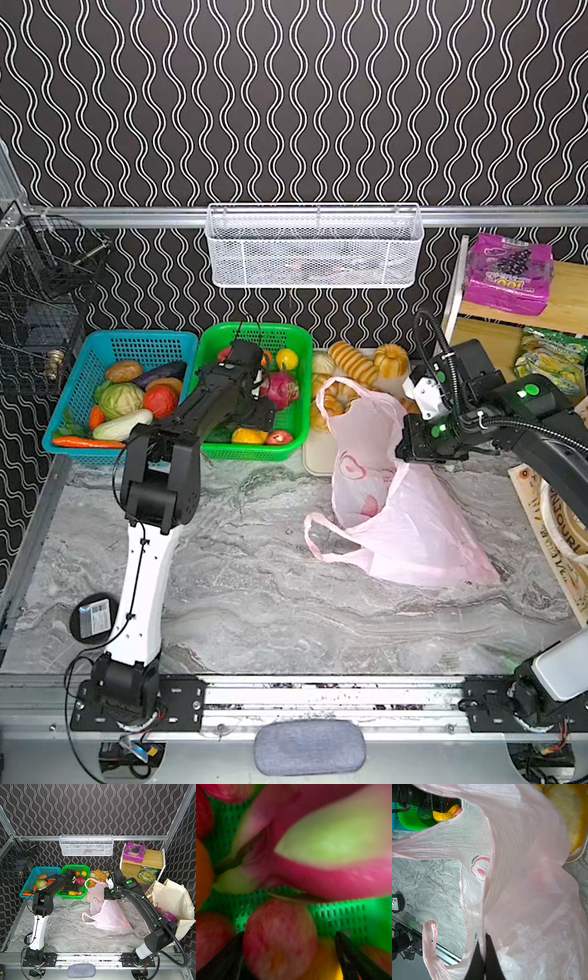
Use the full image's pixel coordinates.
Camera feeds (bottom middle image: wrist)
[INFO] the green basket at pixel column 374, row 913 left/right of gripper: right
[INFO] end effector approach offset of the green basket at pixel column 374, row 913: 0.03 m
